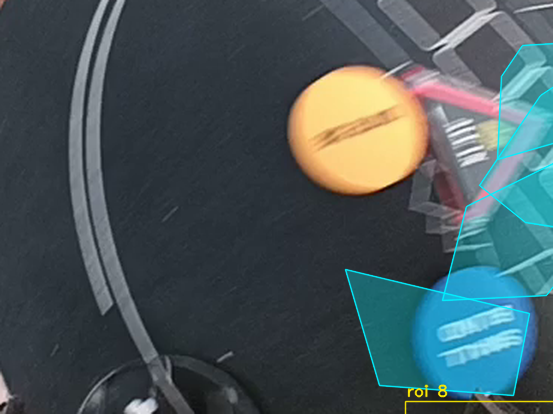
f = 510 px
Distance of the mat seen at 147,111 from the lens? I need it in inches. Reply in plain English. The distance from the camera to the mat seen at 147,111 is 7.1 in.
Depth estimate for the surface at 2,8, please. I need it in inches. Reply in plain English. The camera is separated from the surface at 2,8 by 7.2 in.
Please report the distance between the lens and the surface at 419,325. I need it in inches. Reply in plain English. The camera depth at the surface at 419,325 is 6.8 in.
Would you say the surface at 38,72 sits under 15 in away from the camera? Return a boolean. true
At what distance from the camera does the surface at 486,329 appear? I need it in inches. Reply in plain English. The surface at 486,329 sits 6.9 in from the camera.
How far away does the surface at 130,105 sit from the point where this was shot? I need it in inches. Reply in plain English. The camera is separated from the surface at 130,105 by 7.1 in.
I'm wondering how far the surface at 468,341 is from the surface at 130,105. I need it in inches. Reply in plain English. The straight-line distance between the surface at 130,105 and the surface at 468,341 is 6.0 in.
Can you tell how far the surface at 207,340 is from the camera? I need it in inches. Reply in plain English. The surface at 207,340 sits 6.4 in from the camera.
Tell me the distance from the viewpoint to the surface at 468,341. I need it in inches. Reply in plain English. Measured from the camera, the surface at 468,341 is 6.8 in away.
